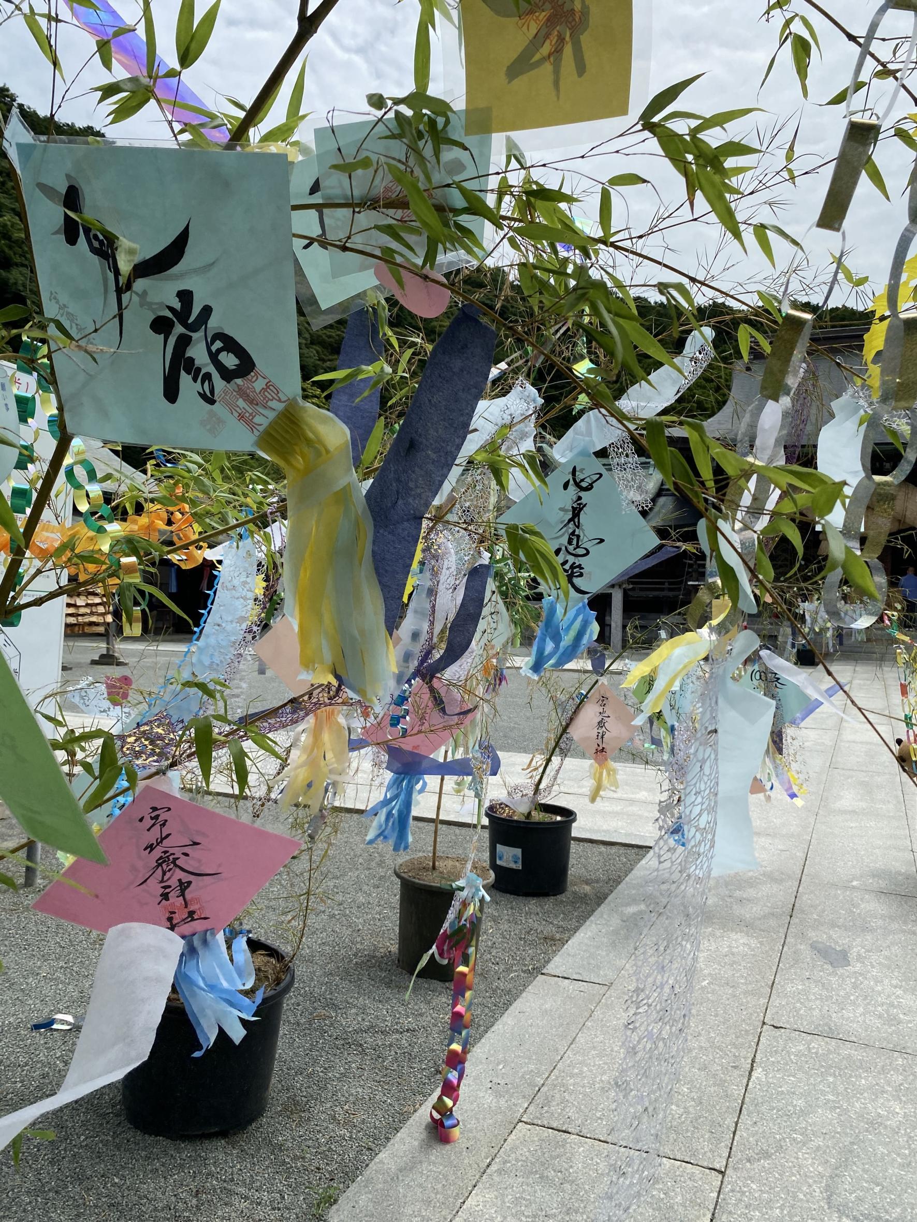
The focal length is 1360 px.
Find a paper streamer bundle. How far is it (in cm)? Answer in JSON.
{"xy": [329, 555], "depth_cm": 78.8}
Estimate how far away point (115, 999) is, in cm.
111.8
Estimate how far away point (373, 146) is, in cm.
78.4
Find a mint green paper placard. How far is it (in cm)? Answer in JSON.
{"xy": [164, 288], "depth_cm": 72.7}
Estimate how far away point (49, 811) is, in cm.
64.0
